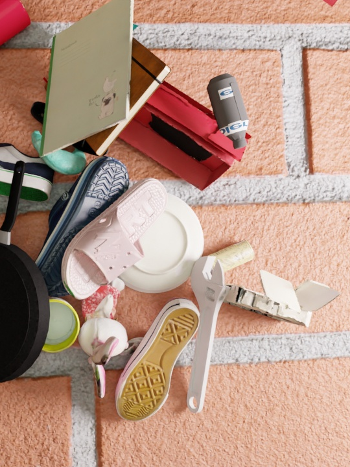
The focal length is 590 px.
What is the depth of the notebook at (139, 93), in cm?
94.3
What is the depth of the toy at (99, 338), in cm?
97.5
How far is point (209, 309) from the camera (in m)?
1.015
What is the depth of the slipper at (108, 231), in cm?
95.5
